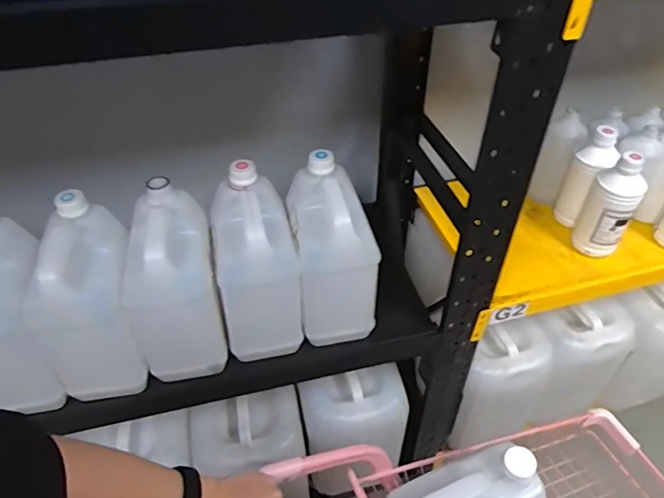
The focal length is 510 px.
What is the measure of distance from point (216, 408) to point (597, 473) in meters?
0.727

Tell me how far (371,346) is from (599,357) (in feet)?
2.114

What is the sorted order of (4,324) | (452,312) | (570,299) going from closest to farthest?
(4,324)
(452,312)
(570,299)

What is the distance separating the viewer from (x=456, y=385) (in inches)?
43.95

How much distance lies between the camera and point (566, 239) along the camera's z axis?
111.3 centimetres

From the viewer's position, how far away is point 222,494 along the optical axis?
57.8cm

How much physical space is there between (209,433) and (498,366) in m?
0.633

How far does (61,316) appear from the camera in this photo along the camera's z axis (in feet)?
2.231

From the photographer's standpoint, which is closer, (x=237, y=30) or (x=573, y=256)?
(x=237, y=30)

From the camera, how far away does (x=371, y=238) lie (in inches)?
30.19

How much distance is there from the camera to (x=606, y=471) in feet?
2.950

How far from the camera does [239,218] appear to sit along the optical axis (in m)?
0.762

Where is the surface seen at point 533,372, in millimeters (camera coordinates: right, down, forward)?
(446, 272, 1127)

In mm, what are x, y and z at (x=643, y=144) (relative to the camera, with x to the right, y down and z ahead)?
(624, -208, 1021)

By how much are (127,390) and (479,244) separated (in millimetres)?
609

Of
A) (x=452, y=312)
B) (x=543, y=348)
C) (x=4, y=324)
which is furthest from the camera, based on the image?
(x=543, y=348)

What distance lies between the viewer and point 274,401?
42.03 inches

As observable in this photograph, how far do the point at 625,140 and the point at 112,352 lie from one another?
40.87 inches

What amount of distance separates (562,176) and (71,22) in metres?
0.983

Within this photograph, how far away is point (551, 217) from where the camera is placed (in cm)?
114.9

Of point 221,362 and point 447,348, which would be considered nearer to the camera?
point 221,362

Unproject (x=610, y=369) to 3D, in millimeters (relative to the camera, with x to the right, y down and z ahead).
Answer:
(705, 305, 1291)
